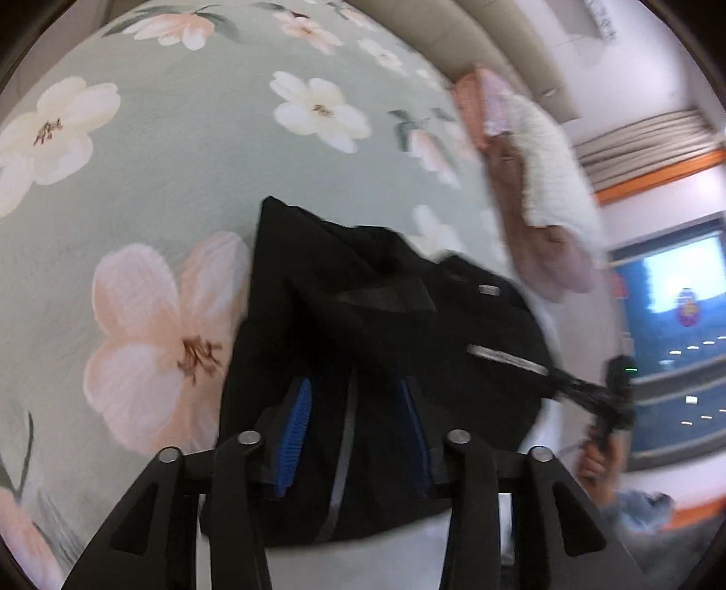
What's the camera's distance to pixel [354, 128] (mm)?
407

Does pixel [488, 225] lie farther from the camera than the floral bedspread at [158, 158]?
yep

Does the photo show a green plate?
nope

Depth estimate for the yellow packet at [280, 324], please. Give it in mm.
yellow packet not found

